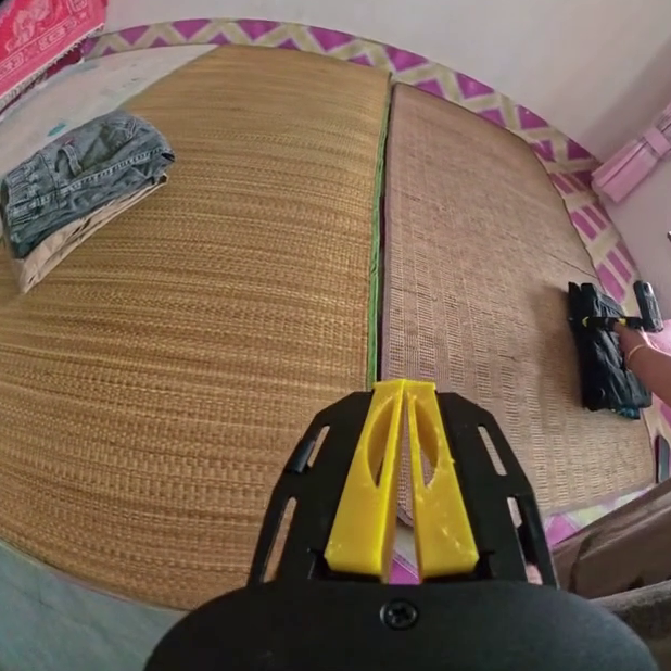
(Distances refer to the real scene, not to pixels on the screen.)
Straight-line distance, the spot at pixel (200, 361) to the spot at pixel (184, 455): 15.4 cm.
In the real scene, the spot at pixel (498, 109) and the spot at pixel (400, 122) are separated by 103.8 cm, point to point.
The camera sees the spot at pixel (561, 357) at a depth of 71.1 cm.
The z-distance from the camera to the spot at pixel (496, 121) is 162.5 cm.
